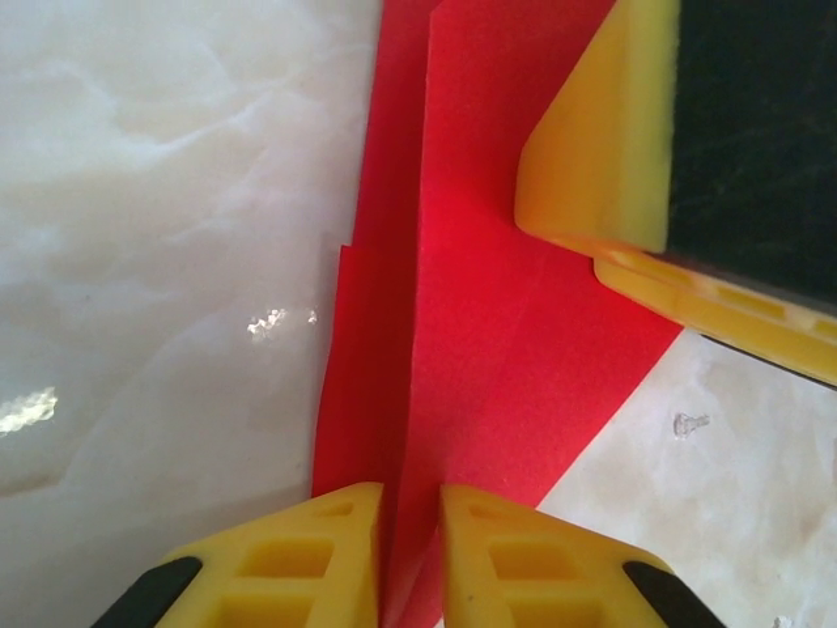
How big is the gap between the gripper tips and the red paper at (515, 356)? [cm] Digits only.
3.6

